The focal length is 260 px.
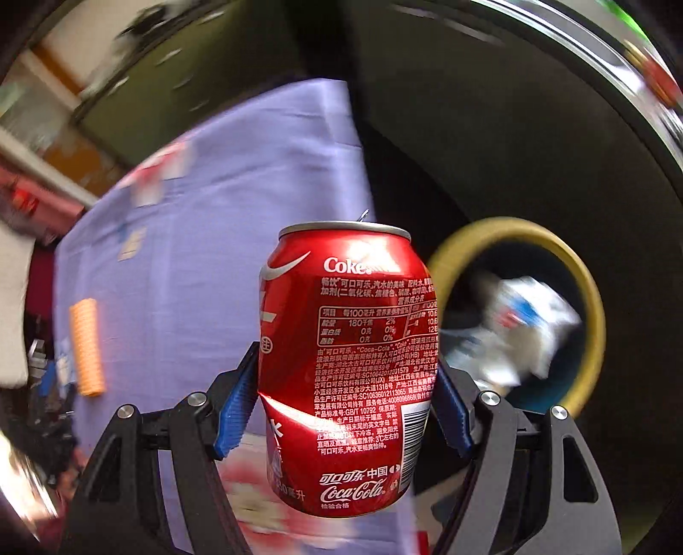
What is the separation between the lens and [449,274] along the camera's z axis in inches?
8.69

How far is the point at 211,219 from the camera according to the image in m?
0.236

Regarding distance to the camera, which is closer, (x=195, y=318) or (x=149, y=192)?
(x=195, y=318)

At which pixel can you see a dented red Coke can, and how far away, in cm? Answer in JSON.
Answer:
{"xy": [348, 367], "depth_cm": 7.6}

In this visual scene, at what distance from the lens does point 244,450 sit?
17.3cm

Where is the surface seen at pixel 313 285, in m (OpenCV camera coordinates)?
(-0.007, 0.001, 0.076)

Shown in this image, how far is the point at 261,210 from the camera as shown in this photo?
225mm

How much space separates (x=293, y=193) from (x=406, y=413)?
0.198m

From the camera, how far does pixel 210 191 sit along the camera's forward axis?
0.808 feet

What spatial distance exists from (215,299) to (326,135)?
0.597ft

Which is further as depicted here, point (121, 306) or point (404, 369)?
point (121, 306)

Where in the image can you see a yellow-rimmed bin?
[591,299]

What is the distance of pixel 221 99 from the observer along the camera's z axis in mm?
1283

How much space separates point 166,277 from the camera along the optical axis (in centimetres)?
23.1

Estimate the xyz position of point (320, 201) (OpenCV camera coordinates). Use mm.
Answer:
(-15, -66, 210)

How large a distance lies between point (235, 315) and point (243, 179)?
137 millimetres

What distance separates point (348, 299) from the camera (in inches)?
3.00

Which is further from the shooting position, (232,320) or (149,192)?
(149,192)
